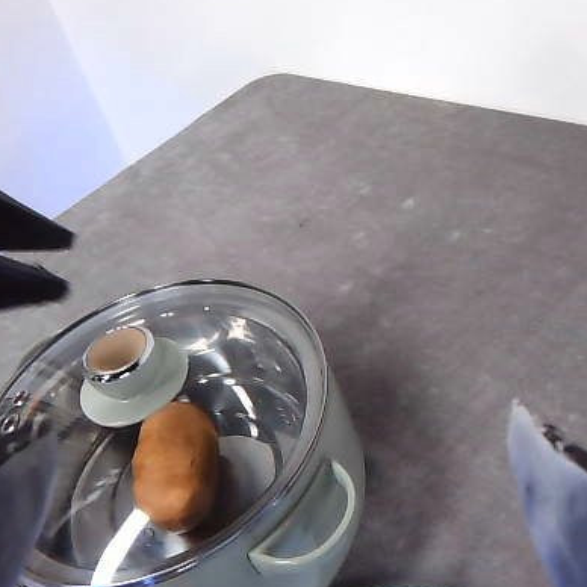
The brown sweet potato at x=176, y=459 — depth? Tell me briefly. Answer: Roughly 45.2 cm.
